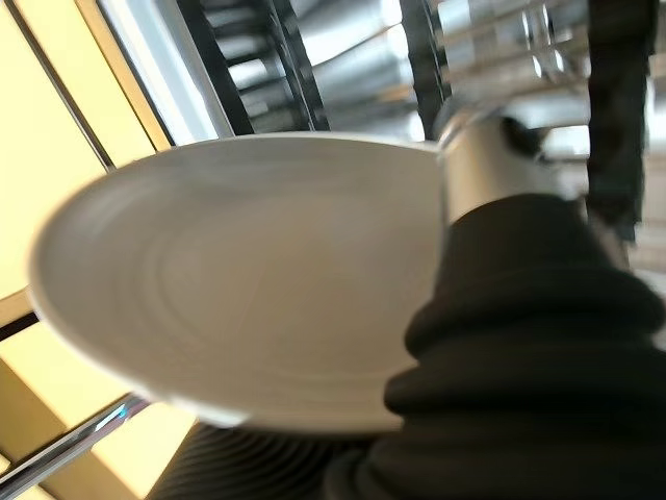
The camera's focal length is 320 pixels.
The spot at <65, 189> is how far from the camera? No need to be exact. Approximately 29 cm.
